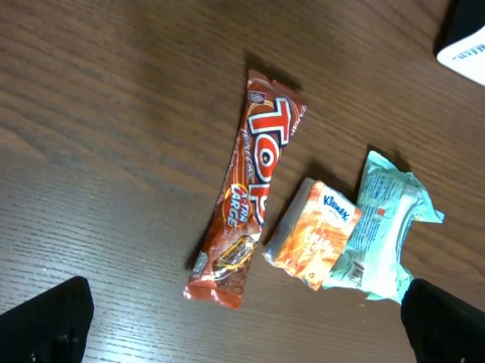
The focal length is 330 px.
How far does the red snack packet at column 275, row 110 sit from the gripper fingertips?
157 mm
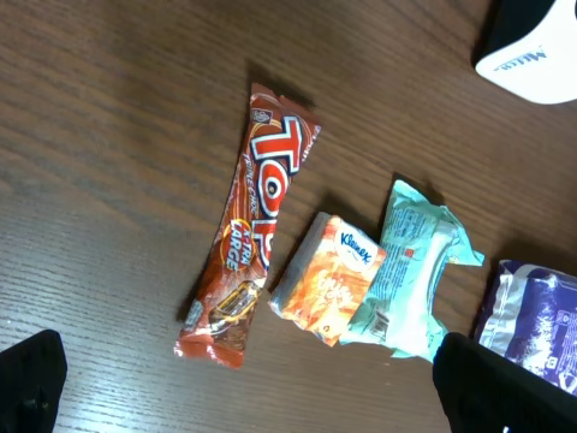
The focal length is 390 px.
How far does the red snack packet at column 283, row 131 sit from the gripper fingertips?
157 mm
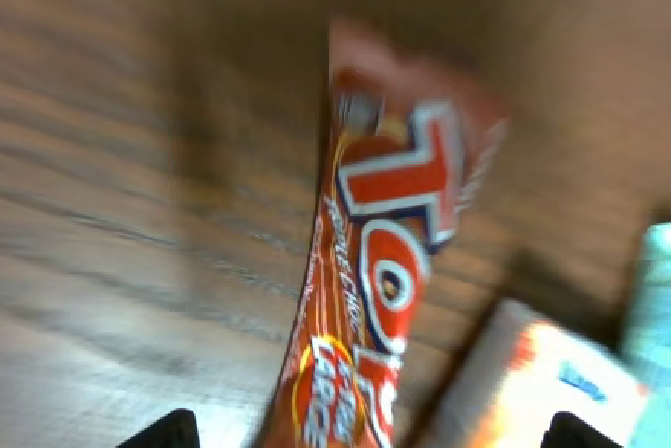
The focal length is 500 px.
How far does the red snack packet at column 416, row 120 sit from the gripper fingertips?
73 mm
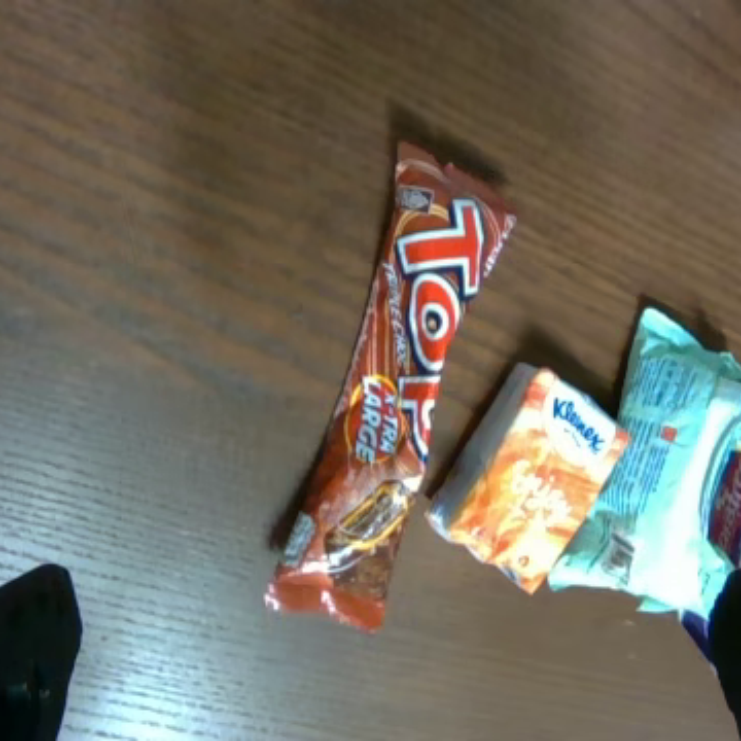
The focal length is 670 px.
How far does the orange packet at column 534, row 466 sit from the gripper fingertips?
159 mm
